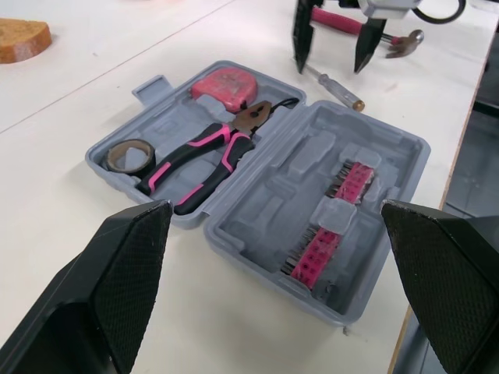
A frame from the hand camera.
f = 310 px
Please work out how wide the black tape roll is. -> 1.7 inches.
Need the closer of the black tape roll and the screwdriver to the camera. -> The black tape roll.
For the log: distance between the screwdriver seen at [337, 89] and the black tape roll seen at [118, 149]? -> 9.6 inches.
